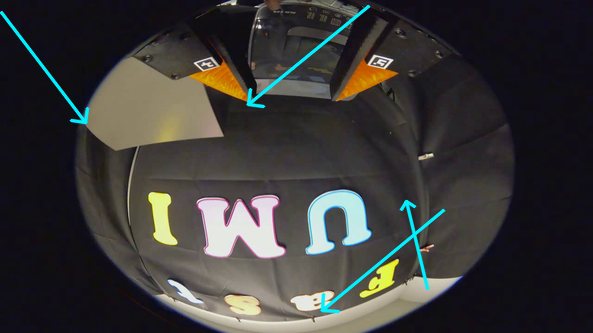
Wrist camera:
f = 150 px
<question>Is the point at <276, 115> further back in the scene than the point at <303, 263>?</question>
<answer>yes</answer>
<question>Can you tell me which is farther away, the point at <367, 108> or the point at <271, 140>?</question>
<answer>From the camera's viewpoint, the farther of the point at <367, 108> and the point at <271, 140> is the point at <367, 108>.</answer>
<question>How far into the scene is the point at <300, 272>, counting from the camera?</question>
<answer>Looking through the camera, the point at <300, 272> is about 49.0 centimetres away.</answer>
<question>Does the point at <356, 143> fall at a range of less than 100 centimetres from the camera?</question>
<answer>yes</answer>
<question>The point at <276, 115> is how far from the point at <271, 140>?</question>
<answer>The point at <271, 140> and the point at <276, 115> sit about 16.0 centimetres from each other.</answer>
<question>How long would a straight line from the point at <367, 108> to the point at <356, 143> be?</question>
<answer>The straight-line distance between the point at <367, 108> and the point at <356, 143> is 32.8 centimetres.</answer>
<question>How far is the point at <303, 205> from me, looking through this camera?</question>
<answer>The distance from the camera to the point at <303, 205> is 59.8 centimetres.</answer>
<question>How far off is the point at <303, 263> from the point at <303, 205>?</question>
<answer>A string stretched from the point at <303, 205> to the point at <303, 263> would measure 31.1 centimetres.</answer>
